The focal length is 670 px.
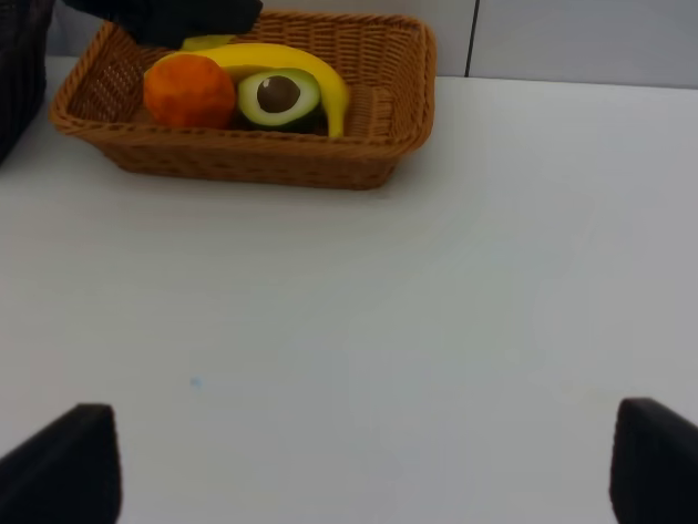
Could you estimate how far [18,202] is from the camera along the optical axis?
1.814ft

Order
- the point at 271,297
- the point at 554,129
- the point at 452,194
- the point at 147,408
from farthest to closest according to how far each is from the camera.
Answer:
the point at 554,129
the point at 452,194
the point at 271,297
the point at 147,408

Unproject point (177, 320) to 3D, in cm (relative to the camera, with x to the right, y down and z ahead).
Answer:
(-12.0, 4.1, 46.8)

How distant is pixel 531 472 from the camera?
0.392 meters

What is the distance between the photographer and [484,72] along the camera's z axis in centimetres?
67.9

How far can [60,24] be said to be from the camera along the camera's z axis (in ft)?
2.229

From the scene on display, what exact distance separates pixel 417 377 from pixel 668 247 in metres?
0.233

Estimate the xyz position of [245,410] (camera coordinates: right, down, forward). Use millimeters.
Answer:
(-65, 93, 419)

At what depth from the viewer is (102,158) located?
0.592 metres

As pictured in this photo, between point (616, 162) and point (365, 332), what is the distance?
0.291 metres

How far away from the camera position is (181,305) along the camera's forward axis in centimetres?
47.8

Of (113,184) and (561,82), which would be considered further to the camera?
(561,82)

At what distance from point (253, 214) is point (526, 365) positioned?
0.245m

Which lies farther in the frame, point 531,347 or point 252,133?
point 252,133

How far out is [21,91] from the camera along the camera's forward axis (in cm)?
58.6

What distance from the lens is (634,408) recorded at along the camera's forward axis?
0.112m

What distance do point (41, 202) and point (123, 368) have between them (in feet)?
0.635

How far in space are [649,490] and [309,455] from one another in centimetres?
31.1

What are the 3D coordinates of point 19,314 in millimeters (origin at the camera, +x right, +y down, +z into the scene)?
(-232, 37, 473)

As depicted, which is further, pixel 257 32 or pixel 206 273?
pixel 257 32

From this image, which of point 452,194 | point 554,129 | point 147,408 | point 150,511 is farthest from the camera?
point 554,129

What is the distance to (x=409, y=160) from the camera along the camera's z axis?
59.3 cm

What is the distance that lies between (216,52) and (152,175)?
0.428 feet
